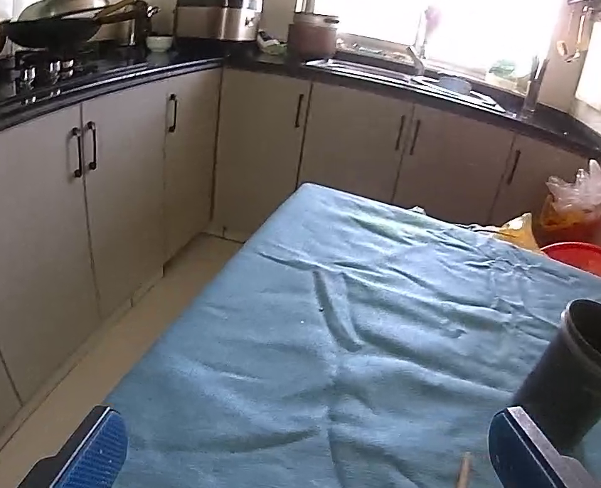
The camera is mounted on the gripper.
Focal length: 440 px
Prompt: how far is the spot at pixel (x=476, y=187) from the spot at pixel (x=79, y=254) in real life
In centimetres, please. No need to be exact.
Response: 131 centimetres.

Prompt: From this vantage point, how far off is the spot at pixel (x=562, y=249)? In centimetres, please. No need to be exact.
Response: 97 centimetres.

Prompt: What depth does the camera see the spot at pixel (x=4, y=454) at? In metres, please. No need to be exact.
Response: 0.84 metres.

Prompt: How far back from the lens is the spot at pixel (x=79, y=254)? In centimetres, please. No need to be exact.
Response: 108 centimetres.

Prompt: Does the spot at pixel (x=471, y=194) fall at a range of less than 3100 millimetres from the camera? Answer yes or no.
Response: Yes.

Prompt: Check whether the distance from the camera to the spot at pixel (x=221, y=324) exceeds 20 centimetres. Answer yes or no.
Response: Yes.

